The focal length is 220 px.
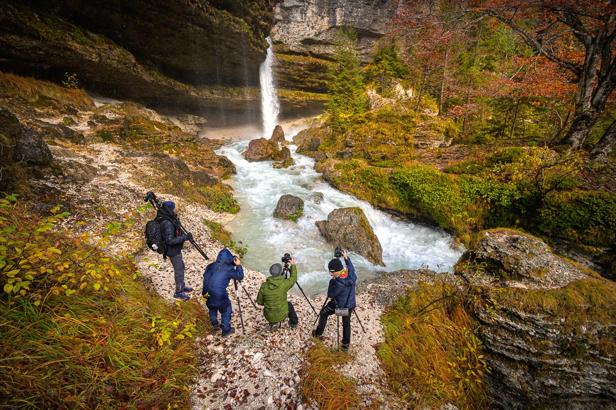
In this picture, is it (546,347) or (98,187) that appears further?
(98,187)

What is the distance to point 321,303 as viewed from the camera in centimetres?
619

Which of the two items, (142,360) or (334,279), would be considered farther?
(334,279)

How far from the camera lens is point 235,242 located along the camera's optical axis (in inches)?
358

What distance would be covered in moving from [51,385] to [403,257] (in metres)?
9.73

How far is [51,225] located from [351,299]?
4.45 metres

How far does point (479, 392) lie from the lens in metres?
4.05

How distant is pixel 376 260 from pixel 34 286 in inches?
347

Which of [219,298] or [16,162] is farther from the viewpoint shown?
[16,162]

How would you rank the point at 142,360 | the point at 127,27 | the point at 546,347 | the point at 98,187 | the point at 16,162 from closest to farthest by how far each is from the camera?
the point at 142,360 < the point at 546,347 < the point at 16,162 < the point at 98,187 < the point at 127,27

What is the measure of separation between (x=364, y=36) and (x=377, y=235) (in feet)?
106

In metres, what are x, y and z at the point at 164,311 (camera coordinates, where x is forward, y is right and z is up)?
(3.96, -2.62, -1.93)

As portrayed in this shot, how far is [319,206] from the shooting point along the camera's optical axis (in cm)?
1194

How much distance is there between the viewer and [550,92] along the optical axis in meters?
10.9

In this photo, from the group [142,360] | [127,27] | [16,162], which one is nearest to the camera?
[142,360]

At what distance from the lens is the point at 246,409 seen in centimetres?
309

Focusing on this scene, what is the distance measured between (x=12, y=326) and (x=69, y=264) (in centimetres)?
71

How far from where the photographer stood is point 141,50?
18.2 m

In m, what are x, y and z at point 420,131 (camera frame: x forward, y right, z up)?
(14.71, 7.52, 4.98)

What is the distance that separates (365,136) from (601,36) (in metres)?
9.89

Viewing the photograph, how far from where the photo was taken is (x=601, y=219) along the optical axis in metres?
6.78

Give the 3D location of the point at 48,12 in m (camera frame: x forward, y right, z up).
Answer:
(12.86, -15.45, 11.46)

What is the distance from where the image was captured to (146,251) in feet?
22.0
